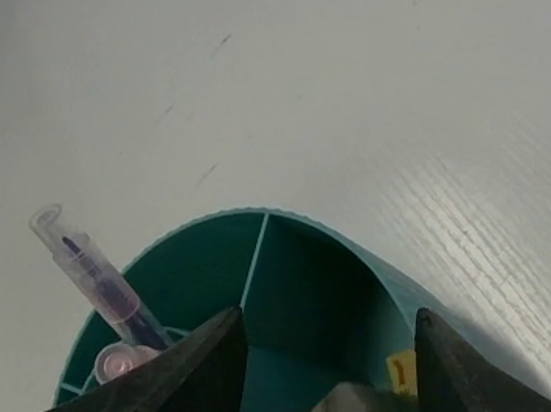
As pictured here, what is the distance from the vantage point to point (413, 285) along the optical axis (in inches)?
8.57

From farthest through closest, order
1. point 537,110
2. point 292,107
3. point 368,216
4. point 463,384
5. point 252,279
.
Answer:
point 292,107 → point 368,216 → point 537,110 → point 252,279 → point 463,384

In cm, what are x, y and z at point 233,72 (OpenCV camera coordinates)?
(-2.4, -7.9, 37.5)

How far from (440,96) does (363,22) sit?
0.070 m

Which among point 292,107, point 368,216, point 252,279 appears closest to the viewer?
point 252,279

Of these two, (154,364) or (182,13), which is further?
(182,13)

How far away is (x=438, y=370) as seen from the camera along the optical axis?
0.102 meters

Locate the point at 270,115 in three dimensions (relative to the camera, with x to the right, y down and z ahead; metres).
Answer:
(-0.002, -0.050, 0.345)

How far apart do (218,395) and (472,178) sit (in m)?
0.180

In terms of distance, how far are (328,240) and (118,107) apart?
0.269 m

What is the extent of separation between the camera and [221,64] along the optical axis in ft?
1.258

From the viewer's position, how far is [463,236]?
0.254 metres

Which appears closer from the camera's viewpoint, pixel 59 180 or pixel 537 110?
pixel 537 110

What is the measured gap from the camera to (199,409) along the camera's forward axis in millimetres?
104

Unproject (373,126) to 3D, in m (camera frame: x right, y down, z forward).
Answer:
(0.049, -0.039, 0.301)

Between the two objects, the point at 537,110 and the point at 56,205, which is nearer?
the point at 537,110

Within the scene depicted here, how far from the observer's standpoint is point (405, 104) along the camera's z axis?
0.966 ft

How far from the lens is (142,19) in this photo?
448 mm

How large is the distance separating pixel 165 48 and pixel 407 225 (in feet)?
0.747

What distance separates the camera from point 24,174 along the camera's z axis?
471 millimetres

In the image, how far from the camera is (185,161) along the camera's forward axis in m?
0.373

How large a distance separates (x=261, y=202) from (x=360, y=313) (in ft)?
0.360

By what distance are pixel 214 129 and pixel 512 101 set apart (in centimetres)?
17.5
